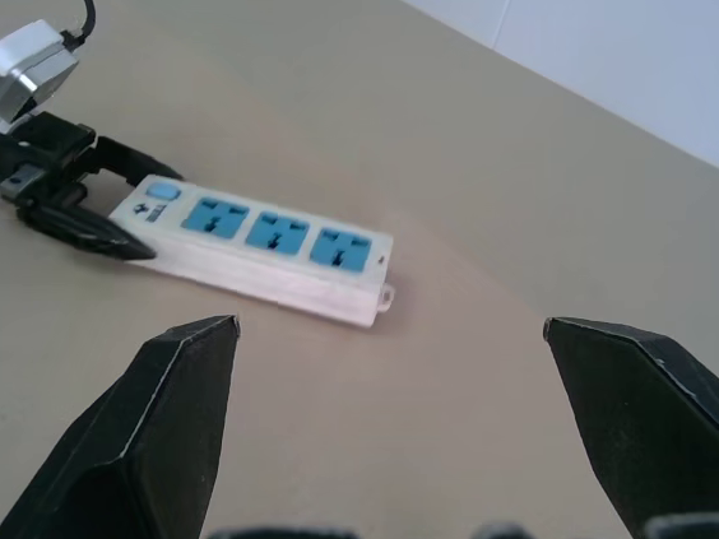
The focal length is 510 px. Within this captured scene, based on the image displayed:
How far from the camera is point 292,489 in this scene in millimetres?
250

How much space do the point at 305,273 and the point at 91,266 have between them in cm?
14.0

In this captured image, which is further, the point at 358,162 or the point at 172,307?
the point at 358,162

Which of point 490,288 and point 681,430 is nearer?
point 681,430

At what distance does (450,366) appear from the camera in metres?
0.324

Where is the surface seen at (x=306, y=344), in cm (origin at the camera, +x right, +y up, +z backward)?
(-3.3, -4.7, -31.3)

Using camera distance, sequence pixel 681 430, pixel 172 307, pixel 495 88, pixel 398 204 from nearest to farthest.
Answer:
pixel 681 430
pixel 172 307
pixel 398 204
pixel 495 88

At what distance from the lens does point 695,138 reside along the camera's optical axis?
0.595m

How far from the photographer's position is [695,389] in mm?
66

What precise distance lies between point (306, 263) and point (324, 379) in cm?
7.3

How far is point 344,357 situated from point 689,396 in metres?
0.255

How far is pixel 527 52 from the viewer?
694mm

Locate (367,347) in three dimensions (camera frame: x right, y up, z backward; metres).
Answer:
(0.005, -0.049, -0.321)

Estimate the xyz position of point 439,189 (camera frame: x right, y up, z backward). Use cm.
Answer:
(7.2, 7.3, -46.3)

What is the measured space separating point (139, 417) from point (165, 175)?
331mm

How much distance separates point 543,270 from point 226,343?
1.182ft

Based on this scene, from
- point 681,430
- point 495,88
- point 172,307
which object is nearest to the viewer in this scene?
point 681,430

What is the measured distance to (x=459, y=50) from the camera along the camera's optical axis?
2.384 ft

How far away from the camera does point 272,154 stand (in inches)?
17.63

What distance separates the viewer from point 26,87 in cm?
27.2

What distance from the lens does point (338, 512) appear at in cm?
24.7

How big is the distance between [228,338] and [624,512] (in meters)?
0.074
